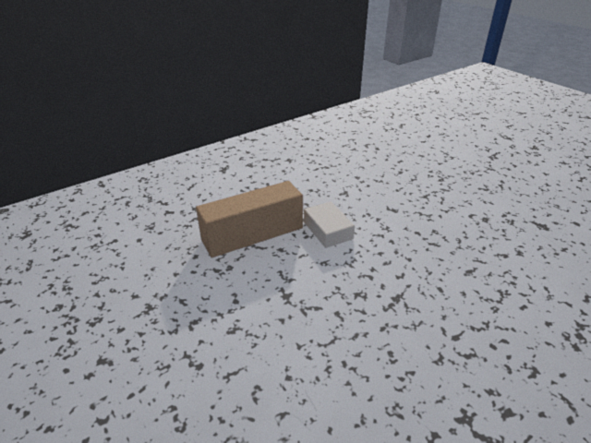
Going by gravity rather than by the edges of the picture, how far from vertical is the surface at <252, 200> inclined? 90 degrees
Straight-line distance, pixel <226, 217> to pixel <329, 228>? 85 millimetres
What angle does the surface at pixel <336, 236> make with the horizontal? 89 degrees
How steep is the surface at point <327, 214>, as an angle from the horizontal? 0 degrees
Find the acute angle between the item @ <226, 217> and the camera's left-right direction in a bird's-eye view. 28 degrees
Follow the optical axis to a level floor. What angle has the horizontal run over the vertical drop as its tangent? 53 degrees
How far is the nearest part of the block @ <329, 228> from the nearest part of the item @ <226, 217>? 5 millimetres
